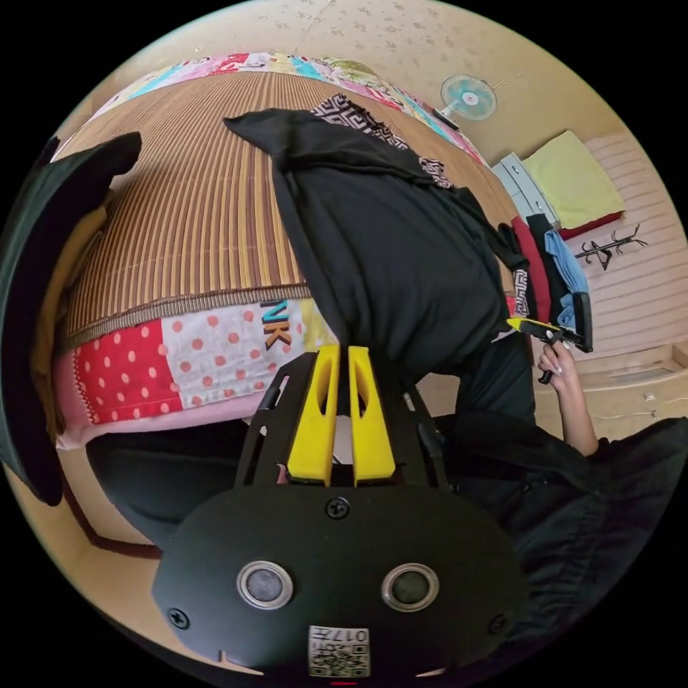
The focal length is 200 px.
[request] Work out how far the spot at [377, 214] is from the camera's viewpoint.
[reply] 24.6 centimetres
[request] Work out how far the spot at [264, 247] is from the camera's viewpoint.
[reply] 19.2 centimetres
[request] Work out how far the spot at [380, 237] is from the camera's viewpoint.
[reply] 24.2 centimetres
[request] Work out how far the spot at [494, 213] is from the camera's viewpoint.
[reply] 62.9 centimetres
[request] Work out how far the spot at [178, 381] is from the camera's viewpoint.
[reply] 15.8 centimetres
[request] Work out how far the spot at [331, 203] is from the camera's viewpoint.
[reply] 22.3 centimetres
